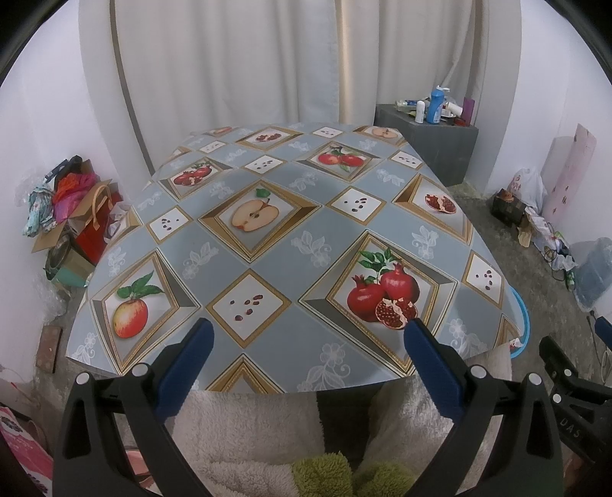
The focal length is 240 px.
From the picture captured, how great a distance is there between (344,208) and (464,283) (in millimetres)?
192

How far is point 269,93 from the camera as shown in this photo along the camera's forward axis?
99.8 cm

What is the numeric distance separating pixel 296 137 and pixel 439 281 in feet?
1.484

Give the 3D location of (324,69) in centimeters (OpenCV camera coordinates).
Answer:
(9.0, -92.4, 88.5)

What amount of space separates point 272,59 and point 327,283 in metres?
1.198

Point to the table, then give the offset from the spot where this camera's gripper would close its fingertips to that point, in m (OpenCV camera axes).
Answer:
(268,236), offset (-0.047, -0.062, 0.167)

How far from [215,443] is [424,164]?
57.0 cm

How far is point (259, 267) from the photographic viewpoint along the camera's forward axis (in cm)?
26.6

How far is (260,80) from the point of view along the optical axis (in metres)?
0.933

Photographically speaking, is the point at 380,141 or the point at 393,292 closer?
the point at 393,292

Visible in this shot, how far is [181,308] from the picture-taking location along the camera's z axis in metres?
0.230

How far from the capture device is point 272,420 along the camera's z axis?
0.181 meters

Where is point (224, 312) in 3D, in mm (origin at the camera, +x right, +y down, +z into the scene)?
(-84, 55, 229)

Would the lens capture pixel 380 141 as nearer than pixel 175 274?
No

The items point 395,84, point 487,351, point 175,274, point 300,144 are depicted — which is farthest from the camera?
point 395,84

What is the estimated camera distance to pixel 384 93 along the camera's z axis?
99.1 cm

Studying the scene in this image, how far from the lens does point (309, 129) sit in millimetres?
550

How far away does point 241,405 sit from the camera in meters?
0.185
